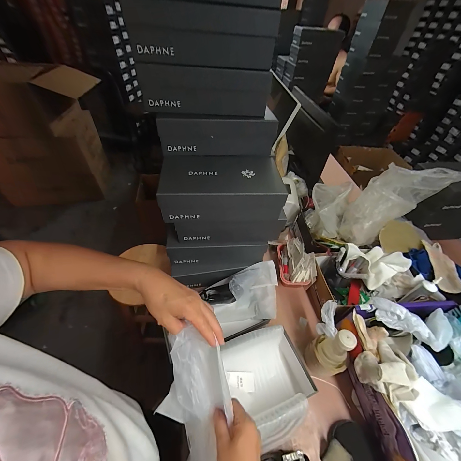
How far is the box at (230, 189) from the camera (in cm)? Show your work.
Opposite edges: (156, 195), (288, 191)
Real size ≈ 34.8 cm
Apparent size = √((288 - 156)² + (195 - 191)²) = 132 px
Focal length ≈ 210 px
Distance from the camera = focal length × real size / apparent size = 210 × 34.8 / 132 = 55.4 cm
